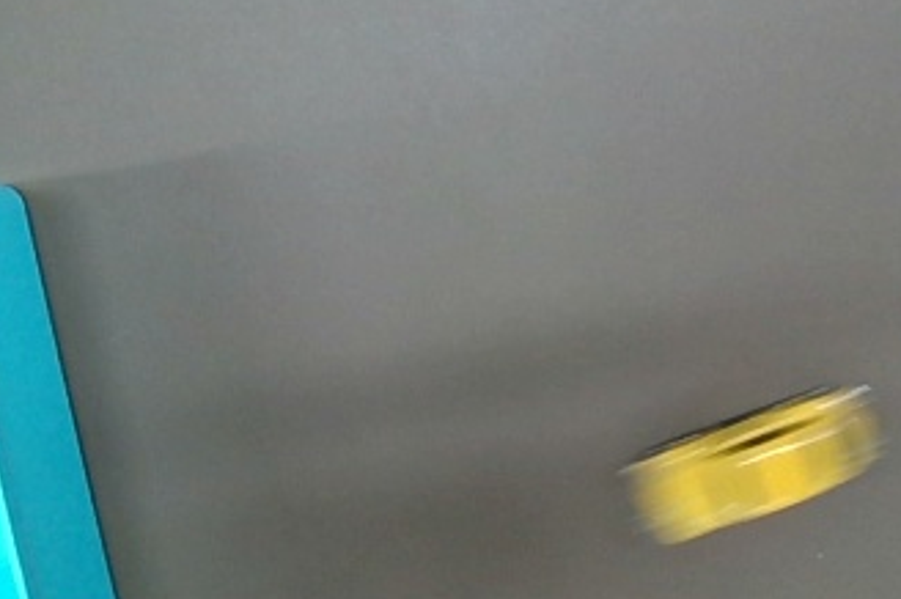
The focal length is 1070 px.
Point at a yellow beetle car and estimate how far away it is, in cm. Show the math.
Pixel: (787, 451)
Edge pixels: (638, 505), (874, 421)
Span in pixels = sqrt((874 - 638)^2 + (505 - 421)^2) = 251 px
Real span ≈ 12.6 cm
Depth = focal length * real span / span in pixels = 1070 * 12.6 / 251 = 53.7 cm
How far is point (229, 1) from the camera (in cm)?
51.2
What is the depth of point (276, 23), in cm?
51.3
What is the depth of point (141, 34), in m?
0.513
